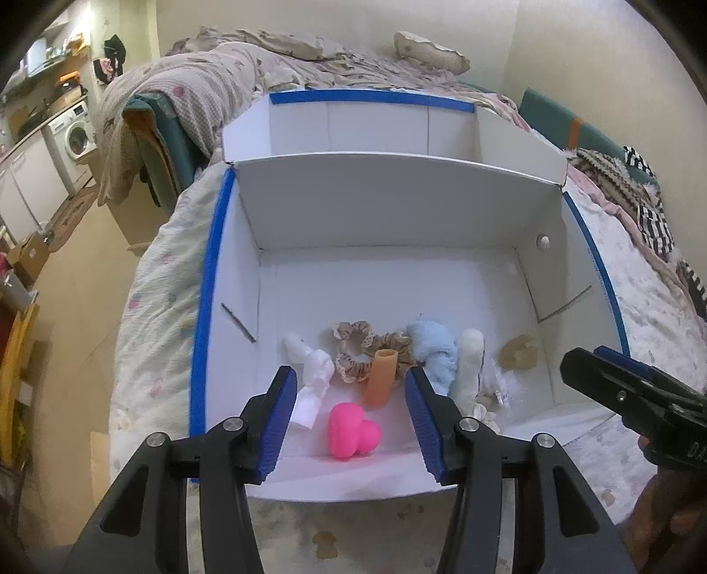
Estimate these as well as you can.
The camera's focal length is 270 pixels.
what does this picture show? a gripper is held over an open white box with several small items inside, sitting on a bed in a home.
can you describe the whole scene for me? an open white box with blue edges sits on a patterned bedspread, with a bright pink object, scrunchies and a few other small things inside. black gripper fingers reach in from the bottom of the view, and a hand is partly visible at the right. behind the box there are rumpled blankets and a pillow, and a kitchen area with a washing machine is off to the left.
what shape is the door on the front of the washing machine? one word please round
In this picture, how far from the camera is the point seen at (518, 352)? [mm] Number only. 240
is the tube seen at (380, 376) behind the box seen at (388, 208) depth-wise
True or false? False.
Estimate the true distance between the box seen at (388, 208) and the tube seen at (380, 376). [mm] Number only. 155
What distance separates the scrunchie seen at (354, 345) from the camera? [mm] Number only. 240
